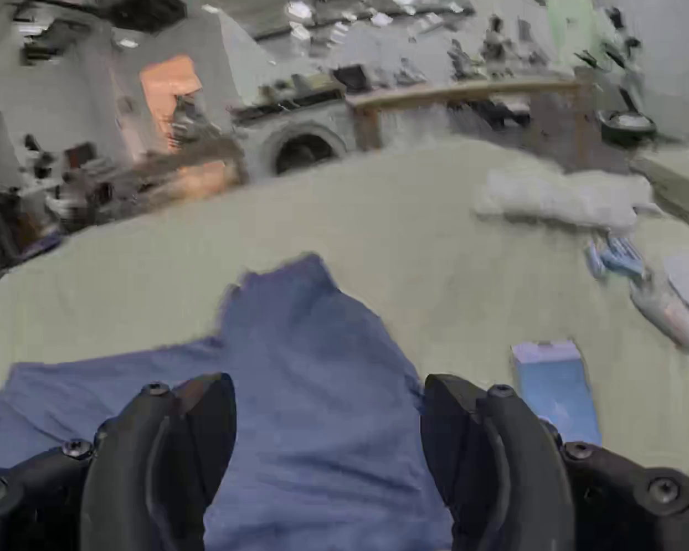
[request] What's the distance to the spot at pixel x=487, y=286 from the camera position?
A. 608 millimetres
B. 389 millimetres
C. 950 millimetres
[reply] B
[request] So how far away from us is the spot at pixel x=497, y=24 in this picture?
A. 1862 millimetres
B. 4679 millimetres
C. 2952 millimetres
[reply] C
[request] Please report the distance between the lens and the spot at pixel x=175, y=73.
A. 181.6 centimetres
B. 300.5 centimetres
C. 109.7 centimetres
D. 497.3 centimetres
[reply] D
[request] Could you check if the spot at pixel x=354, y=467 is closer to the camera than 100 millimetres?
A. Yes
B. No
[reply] B
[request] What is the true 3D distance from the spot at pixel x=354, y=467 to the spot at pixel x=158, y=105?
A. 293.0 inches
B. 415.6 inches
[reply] A
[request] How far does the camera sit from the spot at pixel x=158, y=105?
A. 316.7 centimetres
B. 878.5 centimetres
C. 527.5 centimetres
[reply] C
